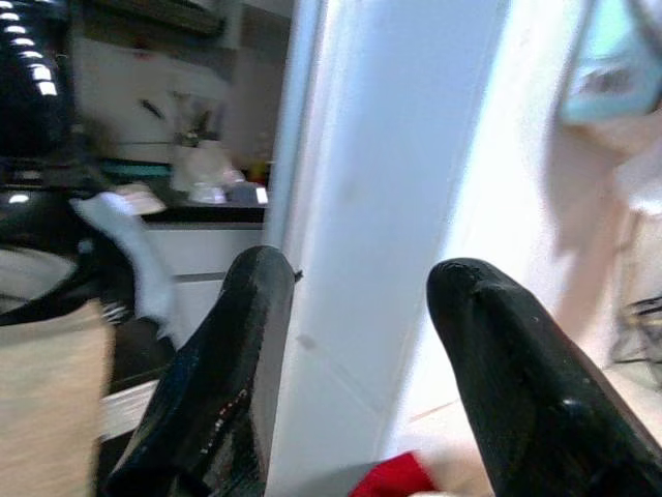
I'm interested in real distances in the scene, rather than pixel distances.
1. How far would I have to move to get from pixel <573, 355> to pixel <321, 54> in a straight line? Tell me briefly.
roughly 30.2 centimetres
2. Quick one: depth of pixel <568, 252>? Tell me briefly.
I'd say 33.4 centimetres.
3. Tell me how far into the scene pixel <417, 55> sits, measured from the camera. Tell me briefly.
The camera is 26.1 centimetres from pixel <417, 55>.
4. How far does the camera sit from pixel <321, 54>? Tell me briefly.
Somewhere near 31.6 centimetres.
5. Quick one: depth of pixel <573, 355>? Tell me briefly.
I'd say 6.4 centimetres.
